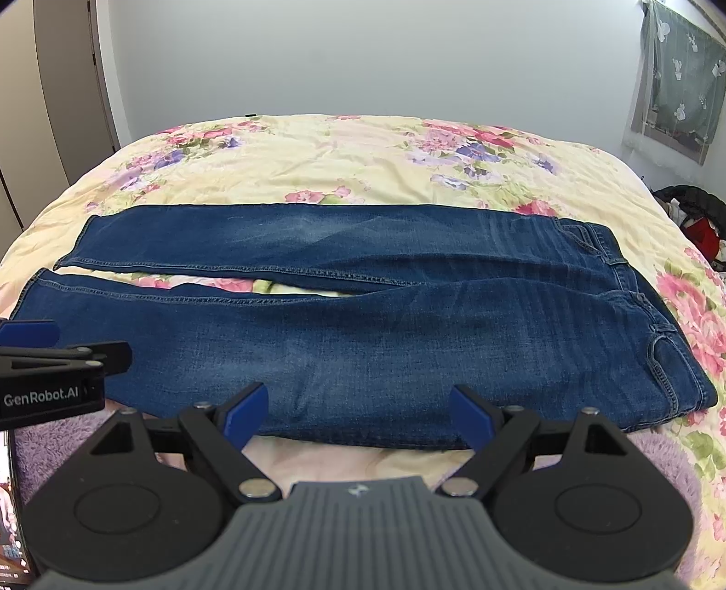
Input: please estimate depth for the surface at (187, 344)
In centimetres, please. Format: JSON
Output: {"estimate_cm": 34.6}
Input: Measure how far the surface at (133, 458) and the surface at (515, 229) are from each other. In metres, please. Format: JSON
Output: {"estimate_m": 0.555}
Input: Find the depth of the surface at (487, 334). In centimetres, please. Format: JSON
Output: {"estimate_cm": 34.5}
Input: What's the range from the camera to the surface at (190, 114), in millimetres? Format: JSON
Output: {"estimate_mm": 2116}
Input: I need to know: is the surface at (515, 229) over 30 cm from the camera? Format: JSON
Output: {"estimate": true}
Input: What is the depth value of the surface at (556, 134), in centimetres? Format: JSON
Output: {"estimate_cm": 174.2}
